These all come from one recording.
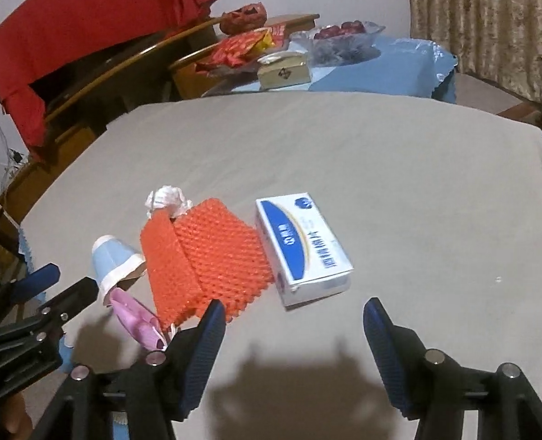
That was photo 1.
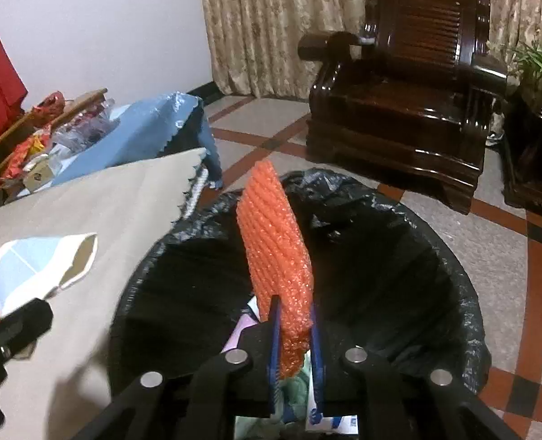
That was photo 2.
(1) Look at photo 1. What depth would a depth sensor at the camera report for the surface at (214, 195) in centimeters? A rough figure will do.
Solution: The surface at (214, 195) sits about 37cm away.
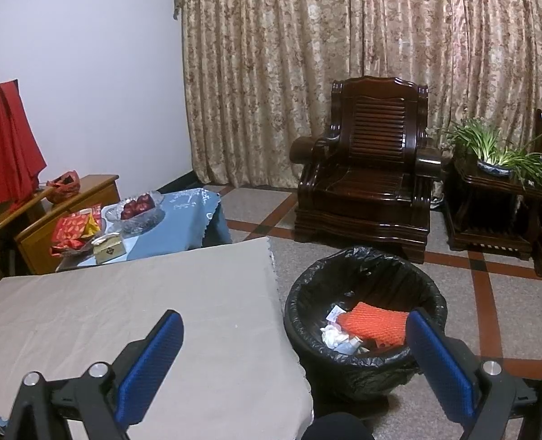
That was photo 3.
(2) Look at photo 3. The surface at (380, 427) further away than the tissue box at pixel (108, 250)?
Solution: no
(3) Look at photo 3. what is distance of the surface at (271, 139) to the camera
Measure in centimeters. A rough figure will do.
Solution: It's 245cm away.
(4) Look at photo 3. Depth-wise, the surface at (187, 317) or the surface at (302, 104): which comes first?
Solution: The surface at (187, 317) is the nearer one.
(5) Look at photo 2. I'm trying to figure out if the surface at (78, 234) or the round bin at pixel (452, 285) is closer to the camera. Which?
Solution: The round bin at pixel (452, 285) sits closer.
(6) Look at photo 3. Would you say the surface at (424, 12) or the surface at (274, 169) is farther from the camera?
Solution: Looks like the surface at (274, 169).
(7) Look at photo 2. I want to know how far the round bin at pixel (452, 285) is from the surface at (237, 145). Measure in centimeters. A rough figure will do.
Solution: My estimate is 154cm.
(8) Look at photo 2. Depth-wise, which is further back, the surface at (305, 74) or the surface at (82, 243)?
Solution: My answer is the surface at (305, 74).
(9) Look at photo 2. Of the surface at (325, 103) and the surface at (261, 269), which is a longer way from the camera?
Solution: The farther one is the surface at (325, 103).
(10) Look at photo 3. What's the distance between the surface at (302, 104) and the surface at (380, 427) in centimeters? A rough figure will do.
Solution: About 226cm apart.
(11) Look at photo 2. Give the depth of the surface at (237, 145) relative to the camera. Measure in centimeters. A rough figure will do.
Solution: 160cm from the camera.
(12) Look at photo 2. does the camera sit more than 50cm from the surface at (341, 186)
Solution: no
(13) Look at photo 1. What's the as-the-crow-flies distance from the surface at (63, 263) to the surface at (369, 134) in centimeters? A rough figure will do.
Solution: The distance is about 56cm.
